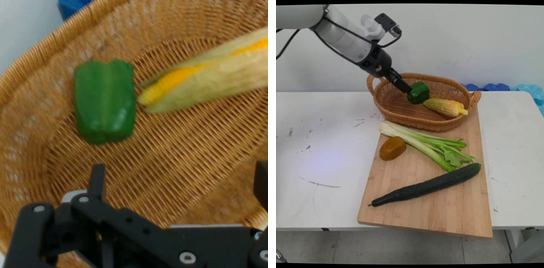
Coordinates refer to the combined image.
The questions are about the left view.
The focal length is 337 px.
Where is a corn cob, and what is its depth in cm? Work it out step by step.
Location: (224, 73)
Edges: (216, 46), (231, 94)
Apparent size = sqrt((231 - 216)^2 + (94 - 46)^2) = 50 px
Actual size: about 4.8 cm
Depth = focal length * actual size / apparent size = 337 * 4.8 / 50 = 32.4 cm
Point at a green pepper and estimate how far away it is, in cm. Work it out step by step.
Location: (104, 101)
Edges: (103, 62), (107, 142)
Apparent size = sqrt((107 - 103)^2 + (142 - 62)^2) = 80 px
Actual size: about 7.9 cm
Depth = focal length * actual size / apparent size = 337 * 7.9 / 80 = 33.3 cm
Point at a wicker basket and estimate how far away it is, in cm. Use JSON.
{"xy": [13, 134], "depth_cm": 34.5}
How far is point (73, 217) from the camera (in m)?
0.132
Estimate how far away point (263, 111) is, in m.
0.362
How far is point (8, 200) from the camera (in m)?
0.325
